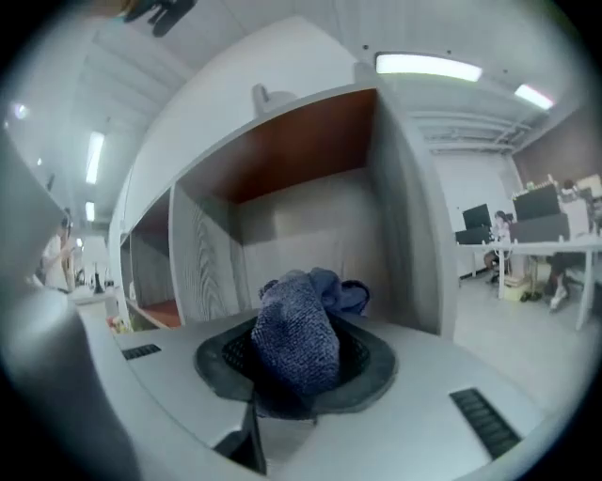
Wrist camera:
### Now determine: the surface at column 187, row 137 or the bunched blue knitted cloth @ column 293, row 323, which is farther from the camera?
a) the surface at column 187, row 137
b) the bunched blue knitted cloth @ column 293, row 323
a

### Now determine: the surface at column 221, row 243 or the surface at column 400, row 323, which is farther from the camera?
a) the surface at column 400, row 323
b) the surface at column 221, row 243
b

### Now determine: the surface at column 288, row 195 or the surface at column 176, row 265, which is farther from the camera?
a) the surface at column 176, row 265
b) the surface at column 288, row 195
b

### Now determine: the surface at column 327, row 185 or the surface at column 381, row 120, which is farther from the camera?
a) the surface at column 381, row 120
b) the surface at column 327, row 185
b

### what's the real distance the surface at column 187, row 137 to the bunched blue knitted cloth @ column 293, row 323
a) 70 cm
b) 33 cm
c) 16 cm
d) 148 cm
a

